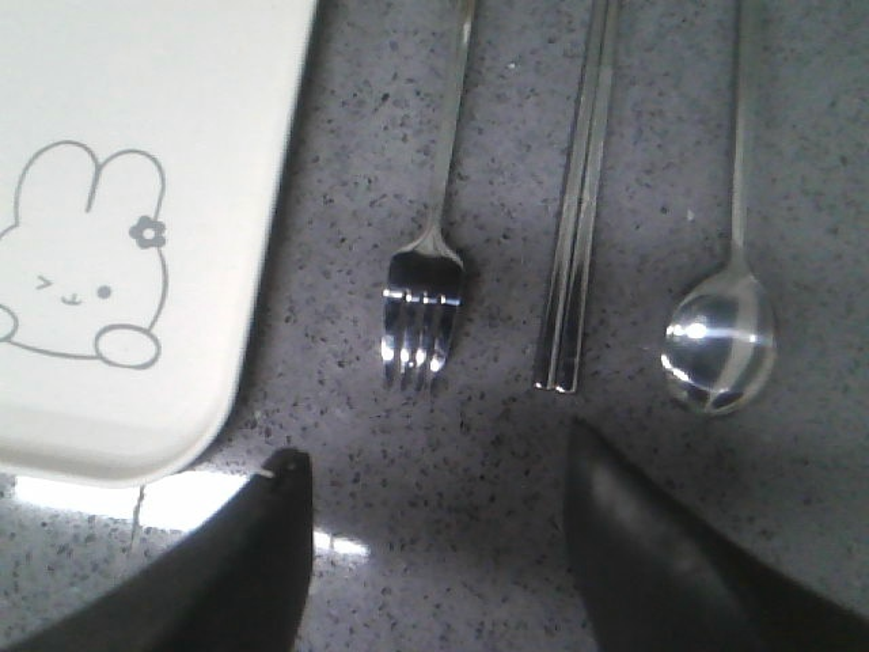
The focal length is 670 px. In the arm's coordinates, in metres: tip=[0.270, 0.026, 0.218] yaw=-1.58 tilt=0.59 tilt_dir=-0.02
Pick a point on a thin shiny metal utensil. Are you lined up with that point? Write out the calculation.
Thin shiny metal utensil: pixel (720, 342)
Spot straight below the gripper: (446, 482)
Gap right in the image ≈ 0.090 m
Gap up in the image ≈ 0.042 m
Image right, in the arm's axes = (cos(yaw), sin(yaw)) = (cos(-1.58), sin(-1.58)) = (-0.009, -1.000)
Image up, in the arm's axes = (-sin(yaw), cos(yaw)) = (1.000, -0.009)
Move = gap right * image right + gap up * image up = 0.090 * (-0.009, -1.000) + 0.042 * (1.000, -0.009) = (0.041, -0.090) m
Goal = tip + move = (0.270, 0.026) + (0.041, -0.090) = (0.311, -0.064) m
Length of the move = sqrt(0.041^2 + (-0.090)^2) = 0.099 m
Lined up (within 0.02 m)? 0.099 >= 0.02, so no
